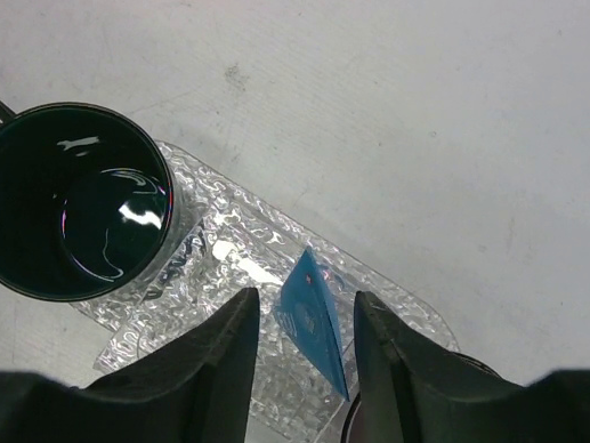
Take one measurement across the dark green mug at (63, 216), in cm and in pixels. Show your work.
Actual size ≈ 8.6 cm
Edges: (54, 301), (76, 103)
Size in the image = √((76 - 54)² + (301 - 103)²) = 199 px
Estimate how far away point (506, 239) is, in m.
0.31
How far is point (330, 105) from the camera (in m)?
0.30
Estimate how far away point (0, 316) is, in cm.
26.5
